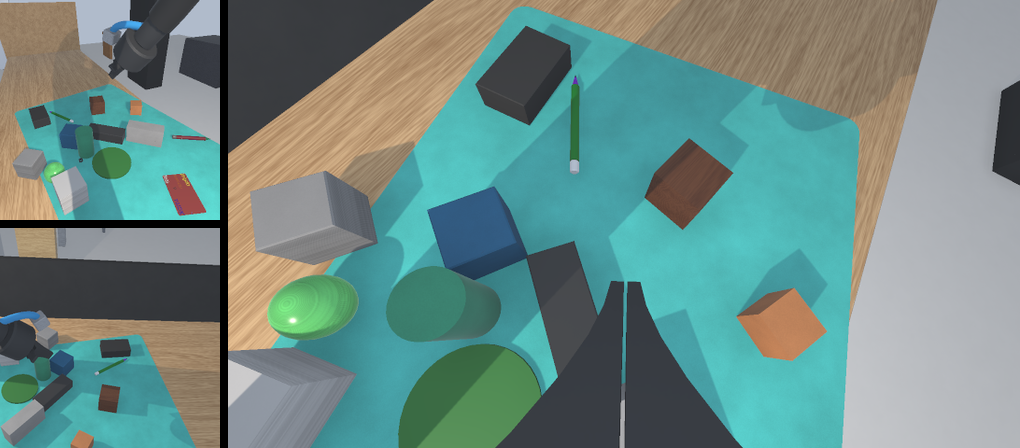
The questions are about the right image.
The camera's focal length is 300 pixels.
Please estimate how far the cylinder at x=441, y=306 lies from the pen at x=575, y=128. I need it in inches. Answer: Around 7.8 inches.
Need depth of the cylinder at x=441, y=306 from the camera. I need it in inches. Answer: Around 6.7 inches.
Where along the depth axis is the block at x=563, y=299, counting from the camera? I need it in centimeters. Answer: Around 22.1 centimeters.
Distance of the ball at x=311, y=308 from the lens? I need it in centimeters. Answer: Around 19.2 centimeters.
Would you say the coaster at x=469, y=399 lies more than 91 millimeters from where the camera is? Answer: Yes.
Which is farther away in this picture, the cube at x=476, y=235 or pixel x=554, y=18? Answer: Pixel x=554, y=18.
